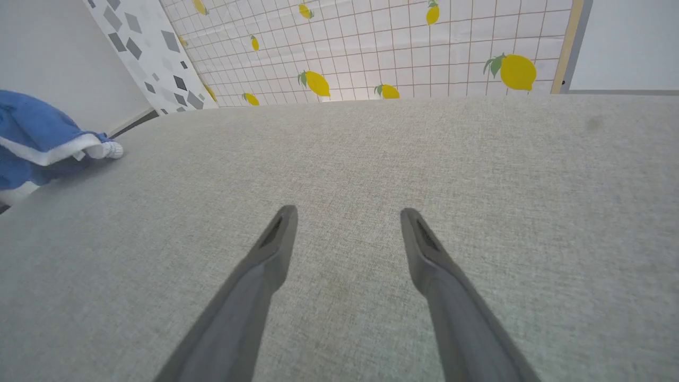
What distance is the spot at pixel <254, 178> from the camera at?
About 23.2 centimeters.

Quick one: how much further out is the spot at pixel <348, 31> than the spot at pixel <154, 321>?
About 59.4 centimeters.

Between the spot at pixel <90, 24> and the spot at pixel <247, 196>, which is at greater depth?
The spot at pixel <90, 24>.

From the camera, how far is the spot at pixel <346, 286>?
About 13.7 centimeters.

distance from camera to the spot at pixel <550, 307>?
About 10.8 centimeters.

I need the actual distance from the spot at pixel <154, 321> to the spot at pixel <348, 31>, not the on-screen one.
About 80.5 centimeters.

